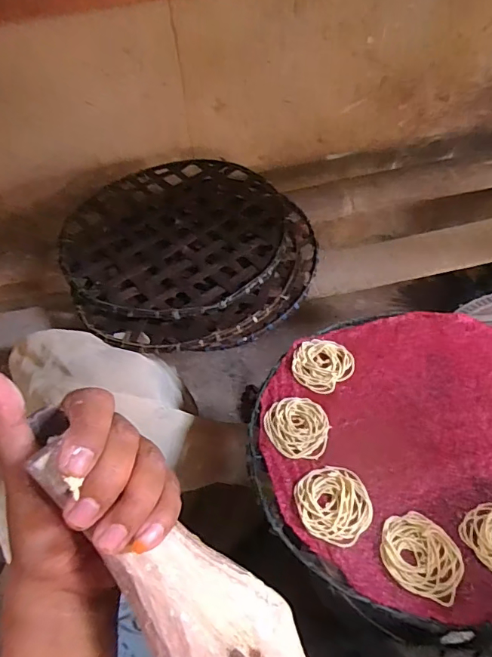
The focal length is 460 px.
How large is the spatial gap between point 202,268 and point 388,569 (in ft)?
1.50

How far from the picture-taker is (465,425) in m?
0.51

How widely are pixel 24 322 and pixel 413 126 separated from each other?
894 mm

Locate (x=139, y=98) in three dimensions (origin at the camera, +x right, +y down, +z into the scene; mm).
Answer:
(-208, -448, 907)

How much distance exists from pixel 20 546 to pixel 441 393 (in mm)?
458

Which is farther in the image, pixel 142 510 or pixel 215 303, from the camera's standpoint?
pixel 215 303

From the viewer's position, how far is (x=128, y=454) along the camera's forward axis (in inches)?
8.21

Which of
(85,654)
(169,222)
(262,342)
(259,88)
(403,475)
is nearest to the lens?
(85,654)

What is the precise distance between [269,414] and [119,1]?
28.23 inches

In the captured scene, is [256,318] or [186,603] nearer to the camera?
[186,603]

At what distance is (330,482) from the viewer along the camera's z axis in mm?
465

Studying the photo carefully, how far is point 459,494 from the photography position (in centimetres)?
45.9

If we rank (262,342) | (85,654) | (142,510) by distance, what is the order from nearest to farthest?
(142,510) → (85,654) → (262,342)

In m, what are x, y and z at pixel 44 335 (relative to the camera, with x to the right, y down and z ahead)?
(-0.261, 0.009, 0.601)

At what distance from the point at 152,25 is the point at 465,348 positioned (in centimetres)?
74.4

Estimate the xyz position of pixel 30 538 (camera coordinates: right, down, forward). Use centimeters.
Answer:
(-9.9, 9.6, 21.4)

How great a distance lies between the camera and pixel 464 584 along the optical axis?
1.314ft

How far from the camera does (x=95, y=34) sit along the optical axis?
2.600 ft

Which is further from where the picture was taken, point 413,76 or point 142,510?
point 413,76

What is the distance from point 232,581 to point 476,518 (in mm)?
308

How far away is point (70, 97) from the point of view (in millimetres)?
887

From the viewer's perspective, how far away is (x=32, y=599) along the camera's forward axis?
231mm

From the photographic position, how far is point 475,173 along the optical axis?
0.88 meters
